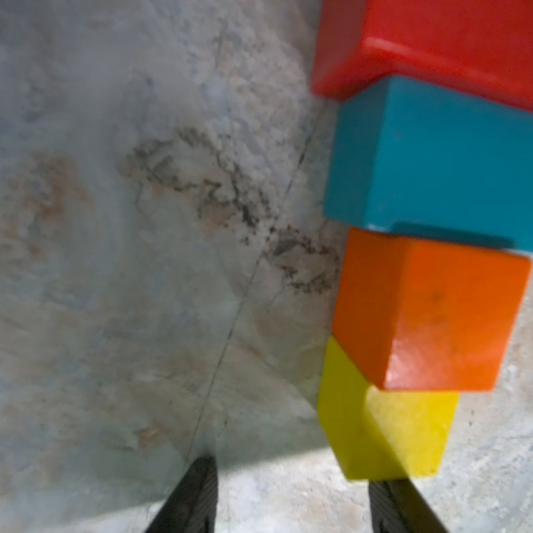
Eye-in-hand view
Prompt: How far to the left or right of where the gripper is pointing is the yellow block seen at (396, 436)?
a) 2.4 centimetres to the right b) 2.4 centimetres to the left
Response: a

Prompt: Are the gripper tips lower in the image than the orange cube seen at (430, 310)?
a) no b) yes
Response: b

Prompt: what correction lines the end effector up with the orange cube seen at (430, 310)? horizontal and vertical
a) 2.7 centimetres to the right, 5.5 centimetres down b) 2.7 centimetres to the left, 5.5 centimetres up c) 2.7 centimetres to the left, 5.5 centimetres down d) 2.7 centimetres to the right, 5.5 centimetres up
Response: d

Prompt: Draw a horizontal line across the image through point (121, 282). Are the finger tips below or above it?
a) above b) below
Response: b

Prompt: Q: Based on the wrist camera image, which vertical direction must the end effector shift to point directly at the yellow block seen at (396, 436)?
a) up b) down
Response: a

